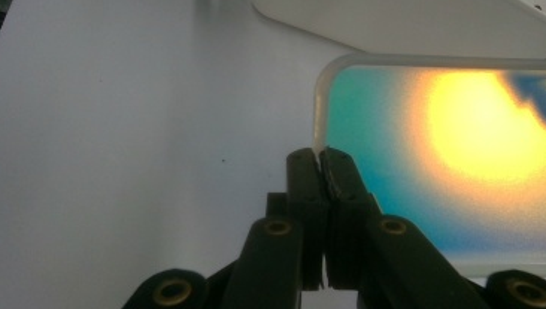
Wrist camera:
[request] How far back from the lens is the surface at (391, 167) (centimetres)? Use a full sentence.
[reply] Along the camera's viewing axis, the surface at (391, 167) is 9.6 centimetres out.
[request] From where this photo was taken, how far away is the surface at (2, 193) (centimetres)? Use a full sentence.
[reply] The surface at (2, 193) lies at roughly 14.1 centimetres from the camera.
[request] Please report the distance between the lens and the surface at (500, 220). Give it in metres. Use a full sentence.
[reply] Seen from the camera, the surface at (500, 220) lies at a depth of 0.094 metres.
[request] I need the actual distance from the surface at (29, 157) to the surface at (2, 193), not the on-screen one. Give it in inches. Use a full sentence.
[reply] Measured in 3D, the distance from the surface at (29, 157) to the surface at (2, 193) is 0.7 inches.
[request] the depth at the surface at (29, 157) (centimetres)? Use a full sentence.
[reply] Measured from the camera, the surface at (29, 157) is 14.9 centimetres away.
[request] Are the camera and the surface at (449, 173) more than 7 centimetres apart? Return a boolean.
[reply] True
